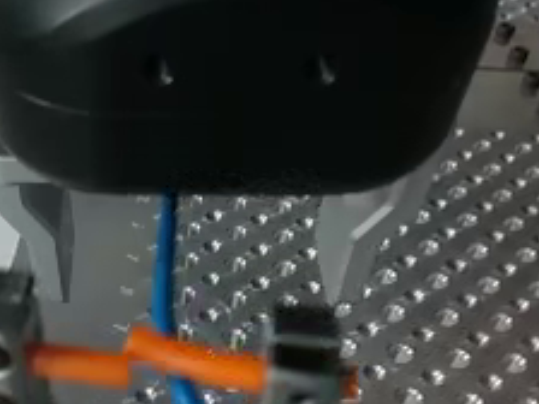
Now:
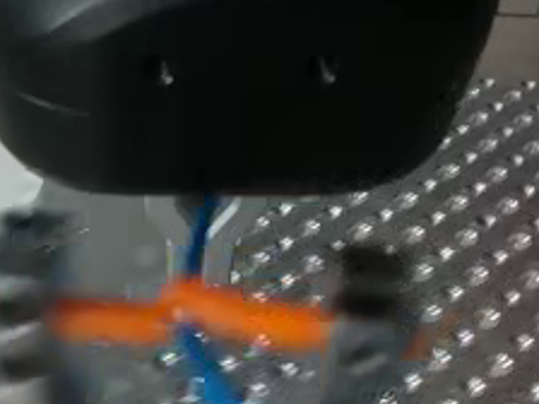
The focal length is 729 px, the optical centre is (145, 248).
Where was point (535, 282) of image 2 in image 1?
[504, 325]
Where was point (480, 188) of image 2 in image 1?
[450, 233]
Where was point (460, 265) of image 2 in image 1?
[432, 307]
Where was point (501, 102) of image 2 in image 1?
[471, 151]
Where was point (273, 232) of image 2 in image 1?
[250, 270]
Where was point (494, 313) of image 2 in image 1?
[465, 354]
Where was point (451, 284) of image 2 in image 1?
[423, 326]
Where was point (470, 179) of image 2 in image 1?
[441, 224]
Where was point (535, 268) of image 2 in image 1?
[504, 311]
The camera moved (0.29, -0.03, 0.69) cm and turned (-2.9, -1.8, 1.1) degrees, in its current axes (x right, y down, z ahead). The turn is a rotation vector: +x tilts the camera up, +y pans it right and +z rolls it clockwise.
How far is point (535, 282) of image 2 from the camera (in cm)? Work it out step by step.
Same point in image 1: (504, 325)
Lens distortion: small
Corrected for the turn = (504, 325) rotated by (2.9, 1.8, -1.1) degrees = (533, 282)
Parallax in x = 533 - 535 = -2 px, too small to triangulate
Estimated depth ≈ 27.3 cm
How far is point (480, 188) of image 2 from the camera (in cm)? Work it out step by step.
Same point in image 1: (450, 233)
Lens distortion: small
Corrected for the turn = (450, 233) rotated by (2.9, 1.8, -1.1) degrees = (477, 189)
Parallax in x = 477 - 480 = -3 px, too small to triangulate
Estimated depth ≈ 31.0 cm
